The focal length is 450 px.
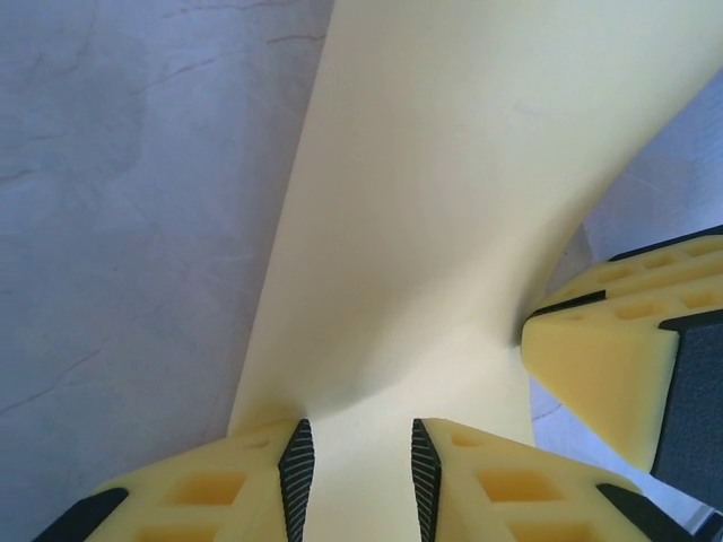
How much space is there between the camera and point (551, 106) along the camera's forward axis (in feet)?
0.347

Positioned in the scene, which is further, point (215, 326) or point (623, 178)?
point (623, 178)

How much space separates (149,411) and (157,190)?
36mm

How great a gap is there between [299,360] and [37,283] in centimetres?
4.5

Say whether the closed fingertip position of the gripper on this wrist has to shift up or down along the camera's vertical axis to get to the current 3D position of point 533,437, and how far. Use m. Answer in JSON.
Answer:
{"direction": "down", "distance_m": 0.022}

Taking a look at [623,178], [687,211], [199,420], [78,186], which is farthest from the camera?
[687,211]

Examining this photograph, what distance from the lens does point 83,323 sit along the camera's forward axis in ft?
0.206

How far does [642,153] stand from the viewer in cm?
13.9

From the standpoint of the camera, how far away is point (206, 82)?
0.206 feet

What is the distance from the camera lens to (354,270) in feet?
0.283

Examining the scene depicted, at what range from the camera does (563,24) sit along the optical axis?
0.098 meters

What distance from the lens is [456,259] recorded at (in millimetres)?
102

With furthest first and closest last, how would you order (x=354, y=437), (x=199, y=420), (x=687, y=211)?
(x=687, y=211)
(x=354, y=437)
(x=199, y=420)

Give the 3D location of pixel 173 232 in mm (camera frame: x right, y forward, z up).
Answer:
(-27, 66, 6)

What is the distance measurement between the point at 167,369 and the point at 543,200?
97 mm

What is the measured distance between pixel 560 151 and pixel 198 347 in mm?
99

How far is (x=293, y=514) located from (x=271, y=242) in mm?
48

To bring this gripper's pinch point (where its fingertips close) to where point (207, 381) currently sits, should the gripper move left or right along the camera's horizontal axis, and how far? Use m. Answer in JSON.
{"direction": "left", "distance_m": 0.026}

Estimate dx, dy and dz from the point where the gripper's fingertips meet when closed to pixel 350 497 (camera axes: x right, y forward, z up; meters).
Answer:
(-0.002, 0.014, -0.020)

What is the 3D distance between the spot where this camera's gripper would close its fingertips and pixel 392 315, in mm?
27

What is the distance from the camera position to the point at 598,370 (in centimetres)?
10.3

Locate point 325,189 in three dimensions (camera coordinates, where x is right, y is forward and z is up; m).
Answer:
(-0.005, 0.078, 0.015)

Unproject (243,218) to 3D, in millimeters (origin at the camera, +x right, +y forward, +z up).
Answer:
(-18, 72, 9)

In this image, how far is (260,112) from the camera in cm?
6.8

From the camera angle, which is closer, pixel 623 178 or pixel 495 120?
pixel 495 120

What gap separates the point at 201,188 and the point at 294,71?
0.077 feet

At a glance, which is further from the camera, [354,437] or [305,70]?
[354,437]
